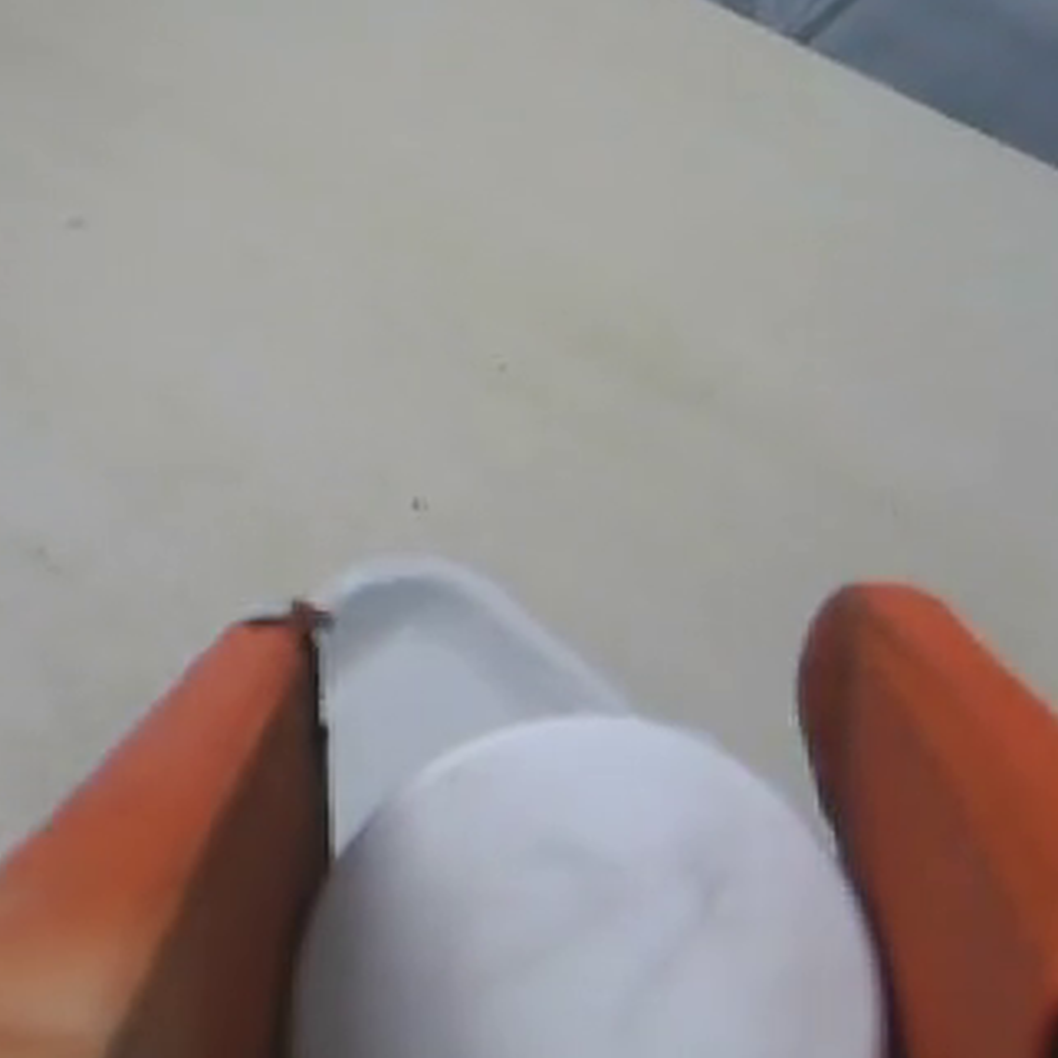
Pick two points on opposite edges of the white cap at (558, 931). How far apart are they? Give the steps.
Physical size ≈ 3.4 cm
Endpoints: (310, 931), (865, 931)
Apparent size = 865 - 310 = 555 px
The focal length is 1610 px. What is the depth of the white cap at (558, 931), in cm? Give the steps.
Distance = focal length × physical size / apparent size = 1610 × 3.4 / 555 = 9.9 cm
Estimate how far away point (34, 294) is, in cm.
46.7
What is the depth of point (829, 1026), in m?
0.095
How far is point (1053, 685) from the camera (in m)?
0.410
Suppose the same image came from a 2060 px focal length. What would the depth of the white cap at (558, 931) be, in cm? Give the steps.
Distance = focal length × physical size / apparent size = 2060 × 3.4 / 555 = 12.6 cm
